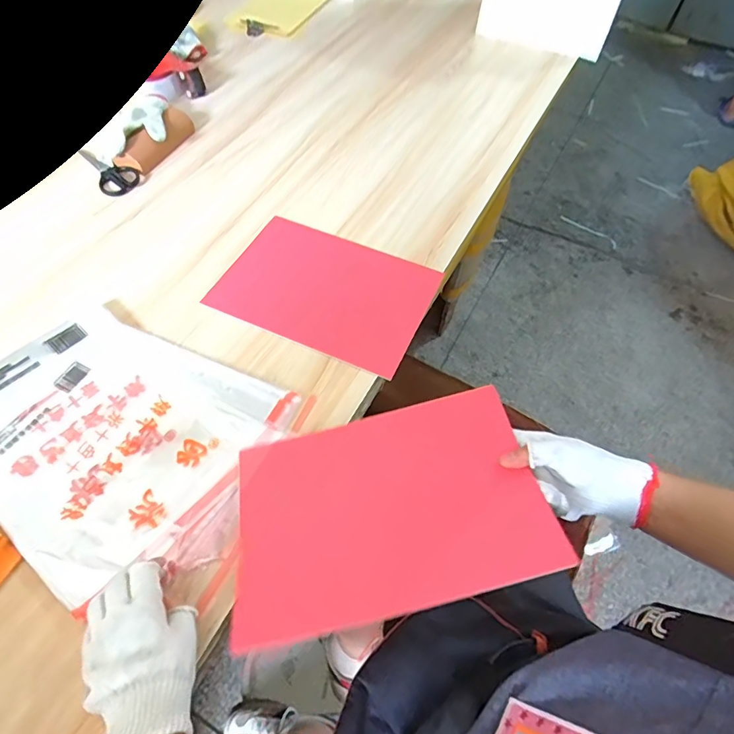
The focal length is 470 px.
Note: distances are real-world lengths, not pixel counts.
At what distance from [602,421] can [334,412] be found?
1.163 meters

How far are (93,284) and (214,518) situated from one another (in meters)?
0.402

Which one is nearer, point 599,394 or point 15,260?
point 15,260

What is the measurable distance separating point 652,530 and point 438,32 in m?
1.302

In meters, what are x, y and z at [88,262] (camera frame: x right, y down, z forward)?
(-0.417, -0.156, 0.707)

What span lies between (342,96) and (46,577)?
97.0cm

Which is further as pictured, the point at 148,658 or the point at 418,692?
the point at 418,692

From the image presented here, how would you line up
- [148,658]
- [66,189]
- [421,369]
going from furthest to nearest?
[421,369]
[66,189]
[148,658]

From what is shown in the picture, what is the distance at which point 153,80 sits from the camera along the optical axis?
945 mm

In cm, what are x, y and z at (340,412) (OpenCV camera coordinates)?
(-3.3, 5.7, 59.2)

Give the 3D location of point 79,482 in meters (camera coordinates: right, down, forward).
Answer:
(-0.312, 0.126, 0.513)

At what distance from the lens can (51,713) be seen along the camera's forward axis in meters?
0.412

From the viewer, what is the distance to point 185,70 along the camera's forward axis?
0.941 meters

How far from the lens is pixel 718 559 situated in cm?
40.8

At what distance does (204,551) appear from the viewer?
18.88 inches

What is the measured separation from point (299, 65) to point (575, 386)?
4.064 feet

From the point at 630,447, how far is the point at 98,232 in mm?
1450

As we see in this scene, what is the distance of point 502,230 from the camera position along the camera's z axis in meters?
2.041

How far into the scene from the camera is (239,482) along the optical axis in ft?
1.670

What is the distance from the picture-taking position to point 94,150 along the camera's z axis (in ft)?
2.762

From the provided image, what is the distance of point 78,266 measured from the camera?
0.703 metres

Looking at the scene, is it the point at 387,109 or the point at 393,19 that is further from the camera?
the point at 393,19

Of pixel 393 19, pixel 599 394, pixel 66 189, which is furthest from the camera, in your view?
pixel 599 394
